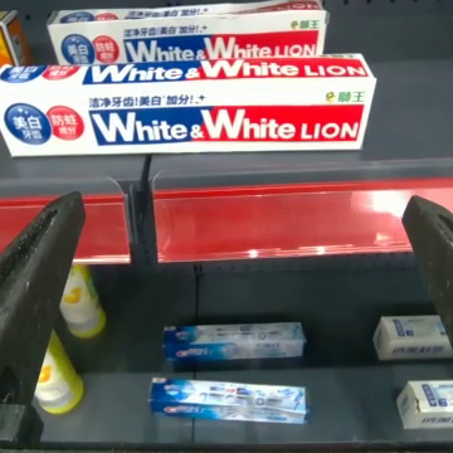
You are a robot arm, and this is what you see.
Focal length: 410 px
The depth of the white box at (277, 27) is 30 cm.
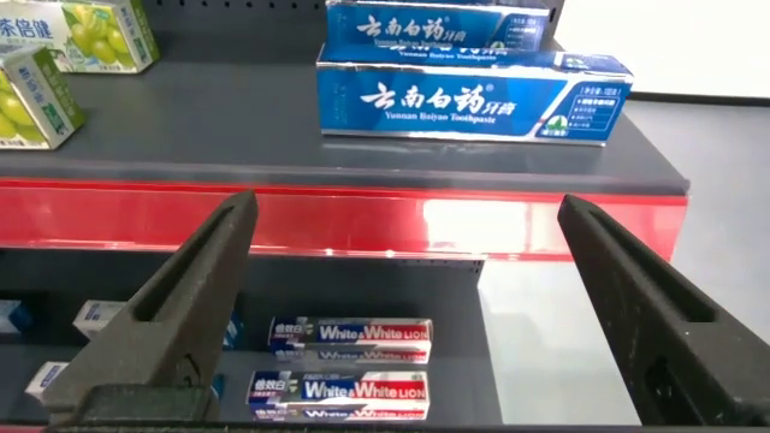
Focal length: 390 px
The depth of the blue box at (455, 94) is 23 cm.
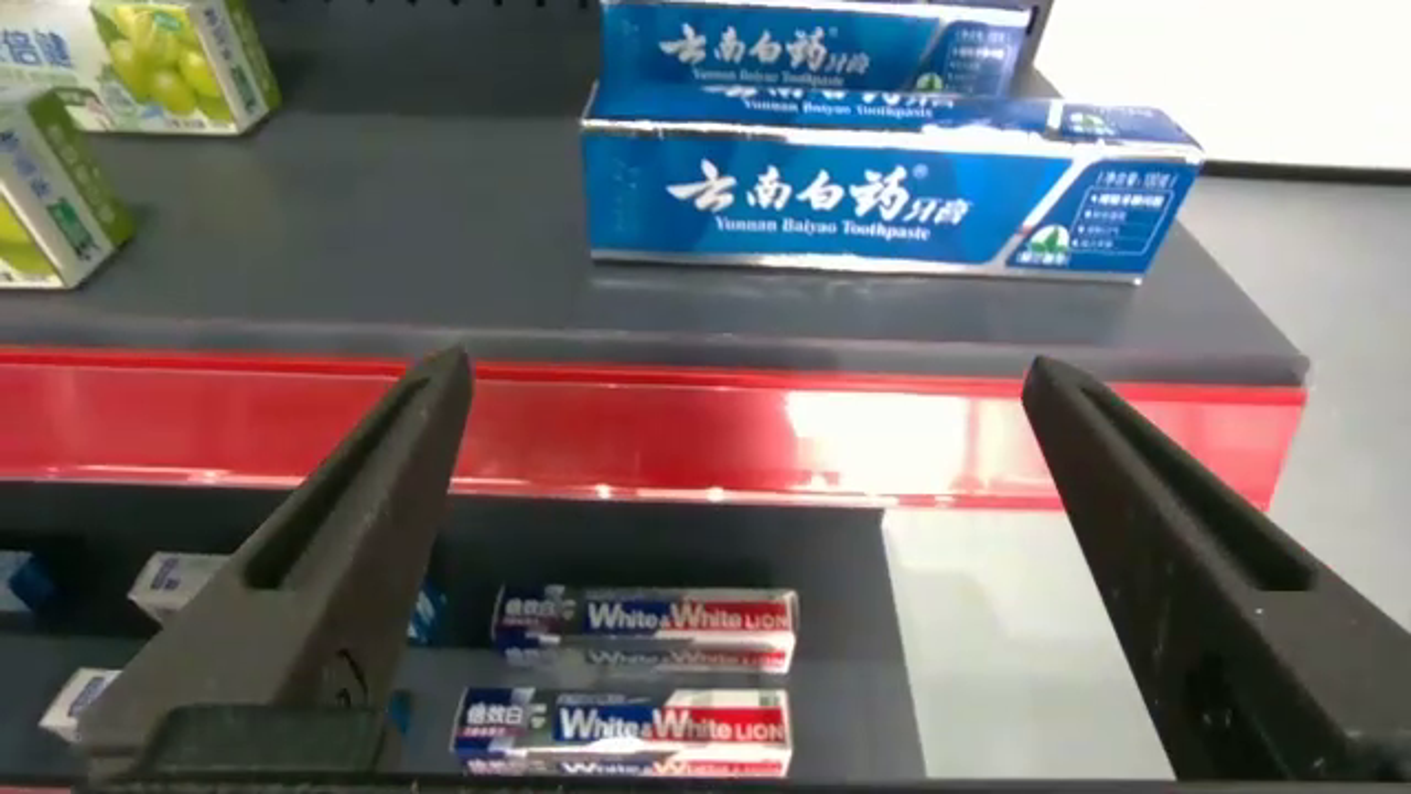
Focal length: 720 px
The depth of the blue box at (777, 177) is 21 cm.
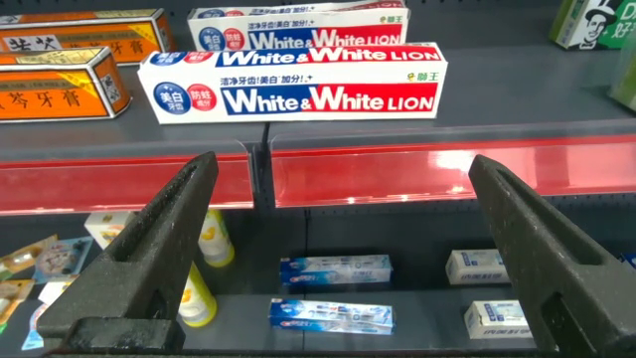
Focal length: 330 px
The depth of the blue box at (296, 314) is 53 cm.
